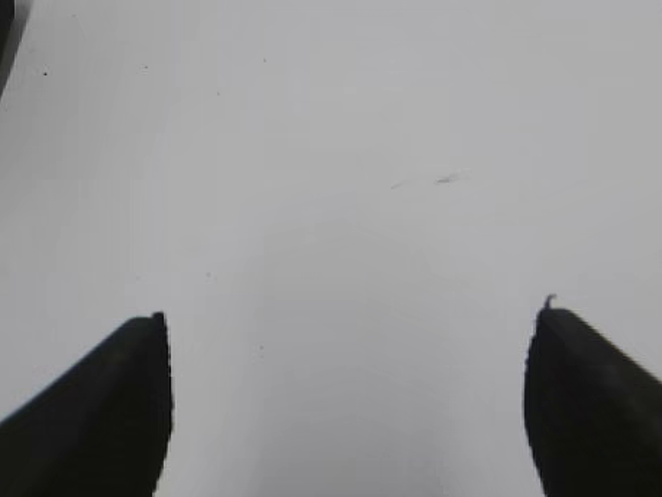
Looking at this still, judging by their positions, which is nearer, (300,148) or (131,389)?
(131,389)

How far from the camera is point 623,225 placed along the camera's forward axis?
39.4cm

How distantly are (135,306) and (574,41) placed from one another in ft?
1.065

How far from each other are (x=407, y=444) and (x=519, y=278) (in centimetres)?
10.8

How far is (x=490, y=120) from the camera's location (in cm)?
42.6

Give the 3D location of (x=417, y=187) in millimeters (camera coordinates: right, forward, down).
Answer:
(49, 399, -34)

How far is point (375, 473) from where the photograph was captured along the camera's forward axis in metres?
0.322

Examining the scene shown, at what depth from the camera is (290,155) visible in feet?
1.327

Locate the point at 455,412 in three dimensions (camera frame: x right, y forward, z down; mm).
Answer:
(59, 338, 77)

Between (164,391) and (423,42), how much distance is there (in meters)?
0.381

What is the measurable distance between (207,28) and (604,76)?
0.838 ft

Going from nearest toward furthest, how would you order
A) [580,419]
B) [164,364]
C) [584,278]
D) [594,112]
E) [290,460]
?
1. [580,419]
2. [164,364]
3. [290,460]
4. [584,278]
5. [594,112]

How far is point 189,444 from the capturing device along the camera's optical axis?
324mm

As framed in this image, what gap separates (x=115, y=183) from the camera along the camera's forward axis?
0.389 m

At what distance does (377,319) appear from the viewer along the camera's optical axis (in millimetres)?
359

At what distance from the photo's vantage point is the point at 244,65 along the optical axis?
43.6 centimetres

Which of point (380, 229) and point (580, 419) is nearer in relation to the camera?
point (580, 419)

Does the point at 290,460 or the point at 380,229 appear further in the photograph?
the point at 380,229

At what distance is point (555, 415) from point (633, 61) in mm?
415

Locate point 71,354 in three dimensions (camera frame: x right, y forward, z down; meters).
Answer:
(-0.121, 0.342, 0.049)

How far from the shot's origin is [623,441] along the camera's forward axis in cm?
8.5

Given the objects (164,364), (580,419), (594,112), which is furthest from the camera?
(594,112)

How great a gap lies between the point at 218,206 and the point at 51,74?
0.135 metres
